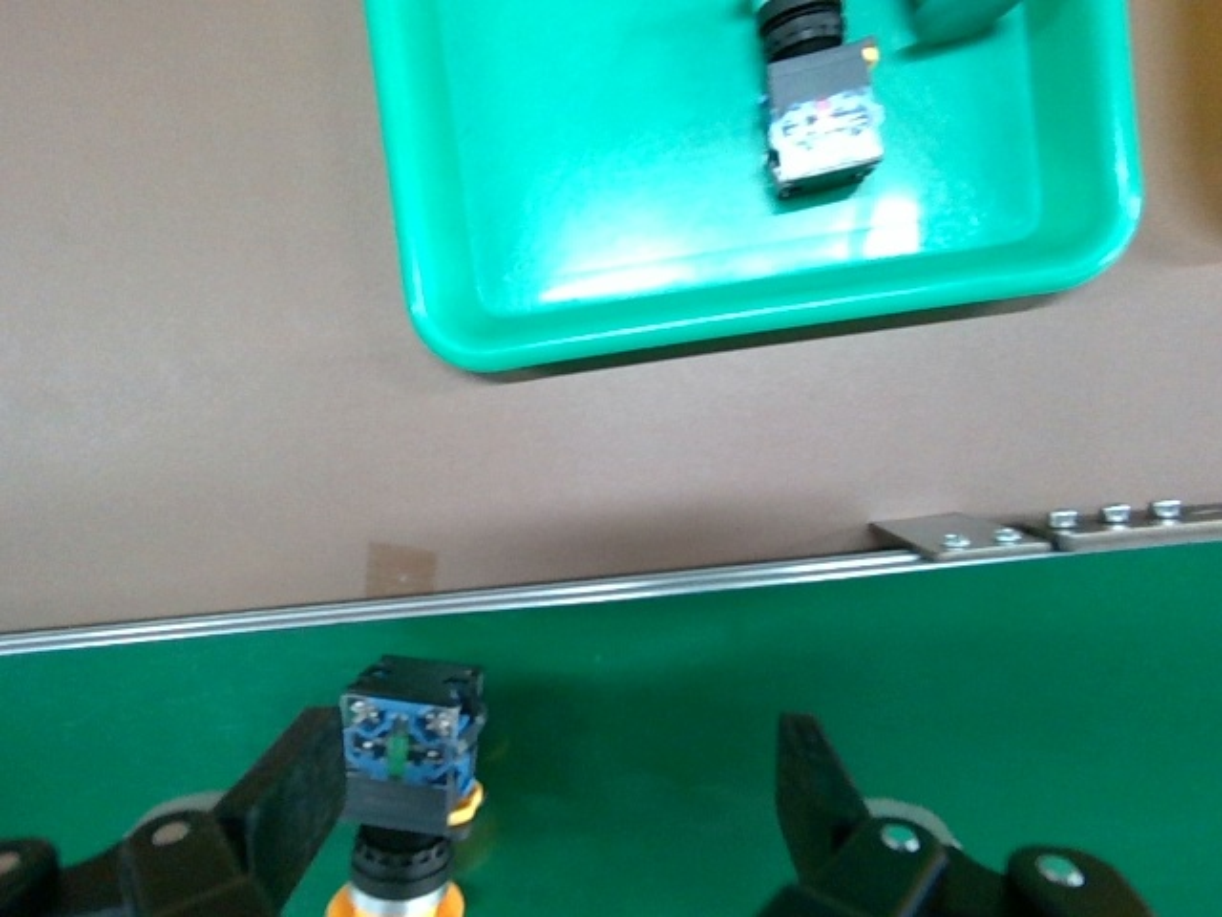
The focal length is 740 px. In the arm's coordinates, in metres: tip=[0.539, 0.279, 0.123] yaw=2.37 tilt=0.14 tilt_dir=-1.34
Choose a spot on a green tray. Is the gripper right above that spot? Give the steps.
Green tray: at (587, 209)
Spot straight below the gripper: (600, 651)
Gap right in the image ≈ -0.011 m
Gap up in the image ≈ 0.152 m
Image right, in the arm's axes = (cos(yaw), sin(yaw)) = (cos(2.37), sin(2.37)) = (-0.717, 0.697)
Image up, in the arm's axes = (-sin(yaw), cos(yaw)) = (-0.697, -0.717)
Move = gap right × image right + gap up × image up = -0.011 × (-0.717, 0.697) + 0.152 × (-0.697, -0.717) = (-0.098, -0.117) m
Target = tip + move = (0.539, 0.279) + (-0.098, -0.117) = (0.441, 0.162) m
Length of the move = √((-0.098)² + (-0.117)²) = 0.153 m
Lined up (within 0.02 m)? 0.153 ≥ 0.02, so no
